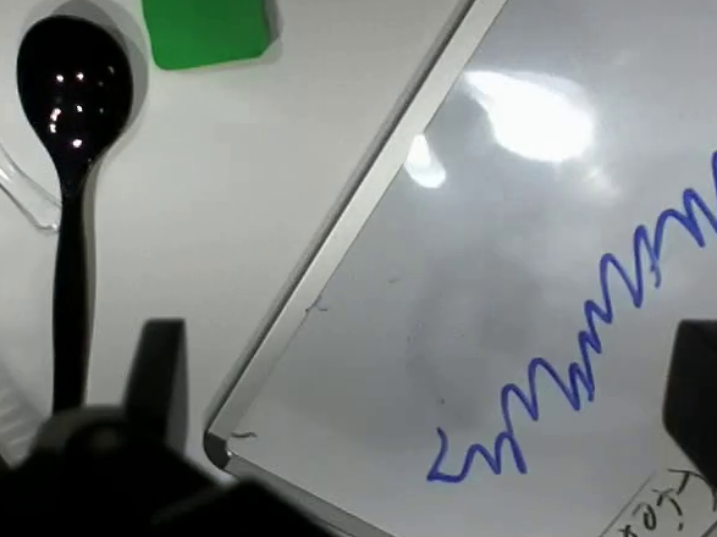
What depth does the camera see point column 705, row 200 at? (in centimeters) No need to be exact.
Answer: 46
please estimate depth for point column 569, row 520
(in centimeters) No need to be exact.
Answer: 54
Compute the norm of the vector from point column 705, row 200 to point column 632, row 415. (in centimeters) No need to be exact.
Answer: 12
Any idea how far point column 186, row 305 is from point column 569, row 520? (in centimeters) No need to be exact.
Answer: 25
Let me know the depth of point column 627, row 171. (in centimeters) No need to be exact.
Answer: 45
Quick one: depth of point column 527, row 352? (in centimeters) No need to be exact.
Answer: 49
Q: distance between point column 527, row 352 and point column 524, row 505? (in centimeters) No need to be exact.
Answer: 10
Camera distance of point column 524, row 505? (in centimeters) No need to be exact.
Answer: 53
